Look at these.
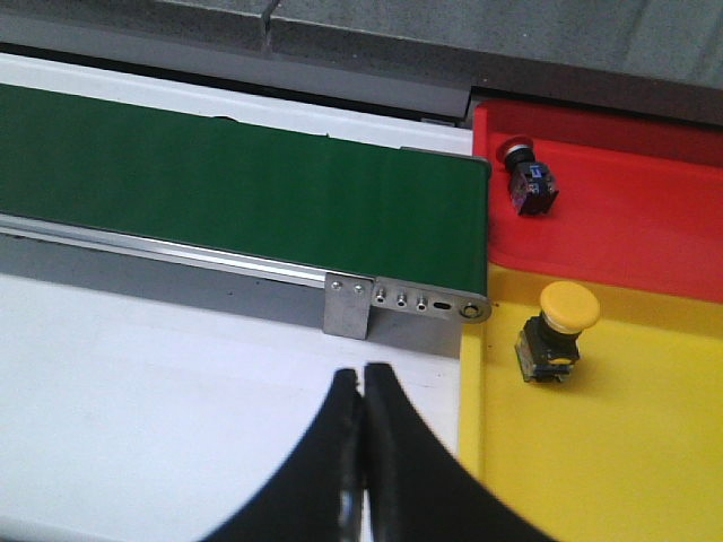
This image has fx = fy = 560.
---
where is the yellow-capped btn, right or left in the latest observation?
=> Right
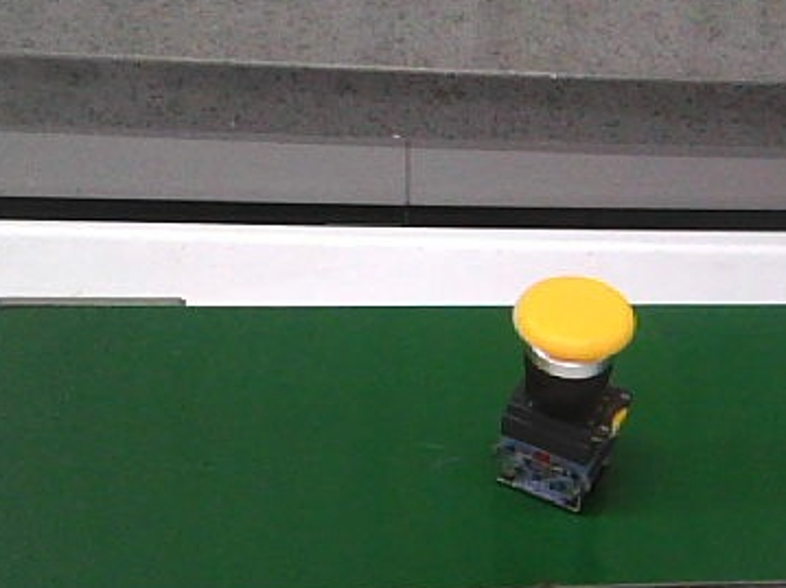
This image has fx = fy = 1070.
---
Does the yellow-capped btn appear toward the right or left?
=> Right
